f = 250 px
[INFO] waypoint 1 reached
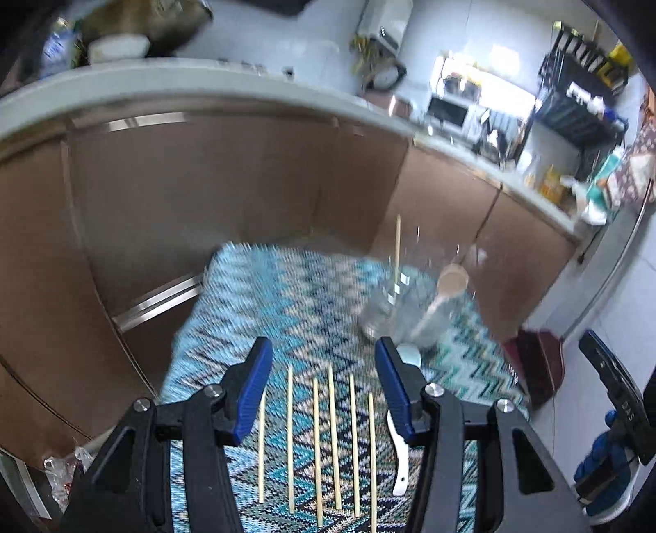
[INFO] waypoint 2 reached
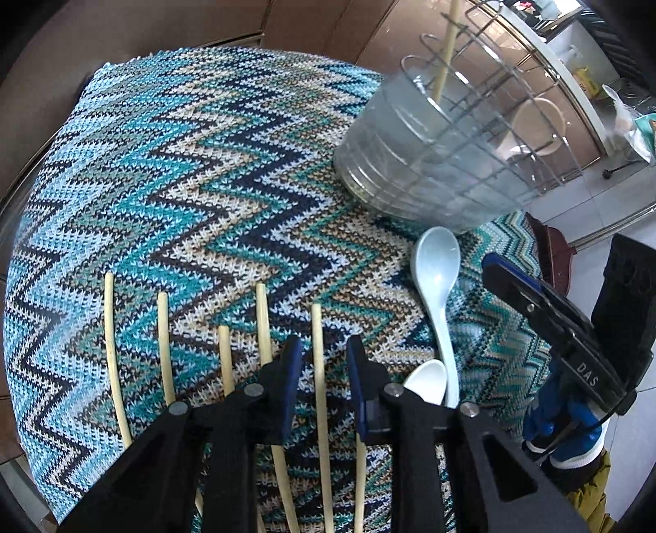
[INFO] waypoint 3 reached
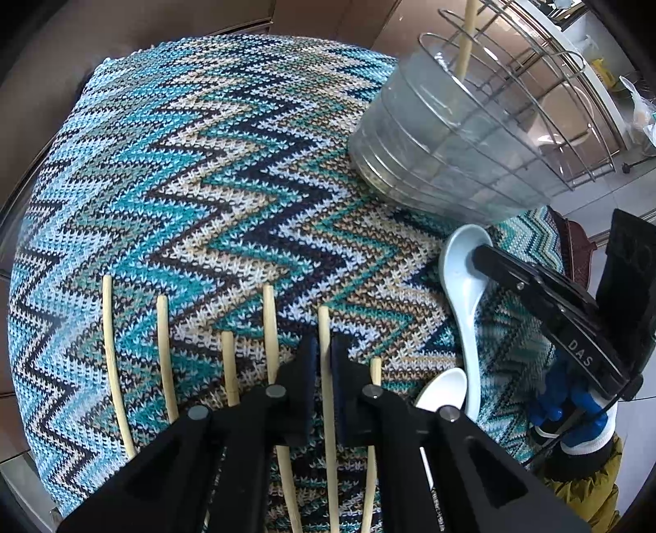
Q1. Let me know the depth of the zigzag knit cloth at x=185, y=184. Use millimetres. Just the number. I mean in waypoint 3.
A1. 120

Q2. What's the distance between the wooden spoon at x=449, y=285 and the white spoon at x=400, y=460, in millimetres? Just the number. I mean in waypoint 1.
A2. 254

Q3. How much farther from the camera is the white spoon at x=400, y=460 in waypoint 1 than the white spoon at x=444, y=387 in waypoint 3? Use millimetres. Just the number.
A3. 108

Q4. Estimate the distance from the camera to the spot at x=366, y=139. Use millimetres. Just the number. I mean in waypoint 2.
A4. 132

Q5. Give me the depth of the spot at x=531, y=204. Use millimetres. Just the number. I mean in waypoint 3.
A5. 125

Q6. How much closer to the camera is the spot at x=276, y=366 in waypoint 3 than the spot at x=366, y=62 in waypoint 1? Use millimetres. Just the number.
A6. 1018

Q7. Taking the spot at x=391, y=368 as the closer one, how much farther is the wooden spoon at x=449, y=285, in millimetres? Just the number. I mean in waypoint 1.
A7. 251

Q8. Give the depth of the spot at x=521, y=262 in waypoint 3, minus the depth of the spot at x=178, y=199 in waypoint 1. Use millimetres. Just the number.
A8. -205

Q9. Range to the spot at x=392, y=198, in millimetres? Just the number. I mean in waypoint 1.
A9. 1139

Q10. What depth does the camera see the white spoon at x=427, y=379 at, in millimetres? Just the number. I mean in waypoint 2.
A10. 137

